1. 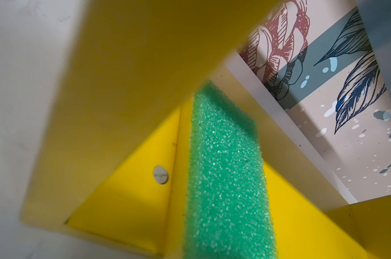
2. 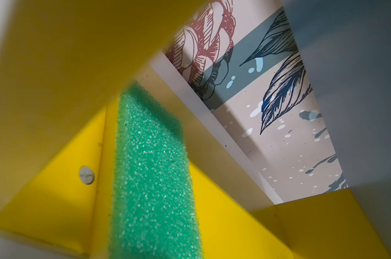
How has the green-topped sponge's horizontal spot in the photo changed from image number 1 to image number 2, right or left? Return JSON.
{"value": "left"}
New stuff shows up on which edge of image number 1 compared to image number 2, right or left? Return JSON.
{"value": "left"}
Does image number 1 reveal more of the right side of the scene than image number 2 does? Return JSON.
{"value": "no"}
